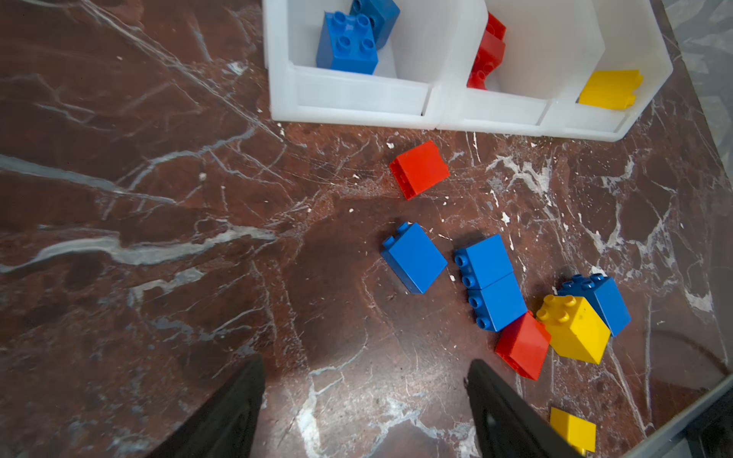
A horizontal line sweeps down the photo from the top edge. Which of the yellow square plastic brick at (578, 331) or the blue lego at (410, 255) does it touch first?
Answer: the blue lego
The arm sets a ruler down so it separates the yellow square plastic brick at (578, 331) from the blue lego at (410, 255). Which side of the ruler is the yellow square plastic brick at (578, 331) on in the image, left or right?
Answer: right
If a finger tracing straight across the picture must touch the yellow square plastic brick at (578, 331) before the blue lego at (410, 255), does it start from the left or right?
Answer: right
Would the test x > width / 2 evaluate to true for the tall blue brick at (596, 288)?
Answer: yes
